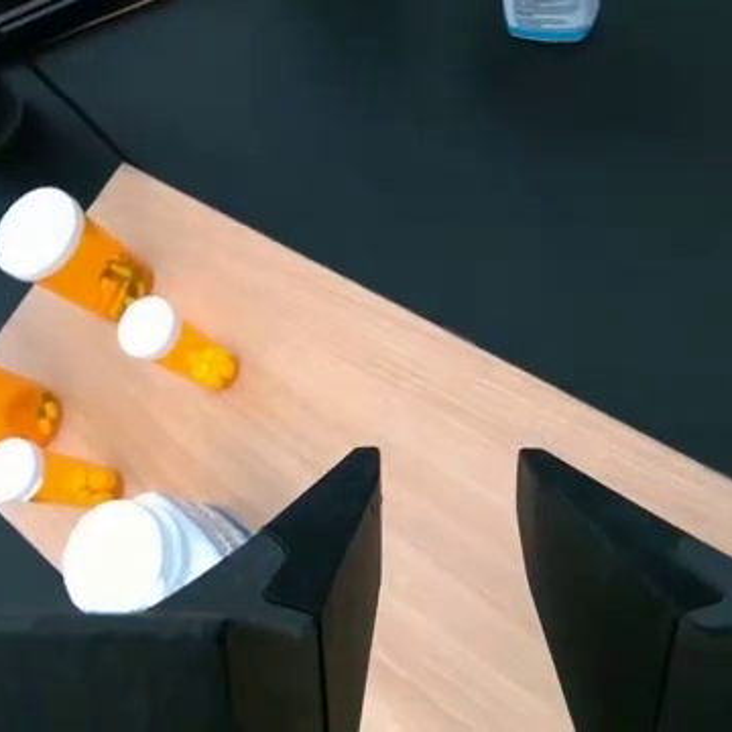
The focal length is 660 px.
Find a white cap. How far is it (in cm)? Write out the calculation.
Location: (41, 226)
Endpoints: (10, 275), (65, 194)
Span in the image = sqrt((65 - 10)**2 + (275 - 194)**2) = 98 px
Actual span ~ 4.5 cm
Distance from the camera = focal length * actual span / span in the image = 660 * 4.5 / 98 = 30.3 cm
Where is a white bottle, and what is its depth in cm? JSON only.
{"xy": [149, 539], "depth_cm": 21.9}
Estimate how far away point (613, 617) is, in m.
0.069
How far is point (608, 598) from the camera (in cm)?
7.0
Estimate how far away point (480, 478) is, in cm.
27.6
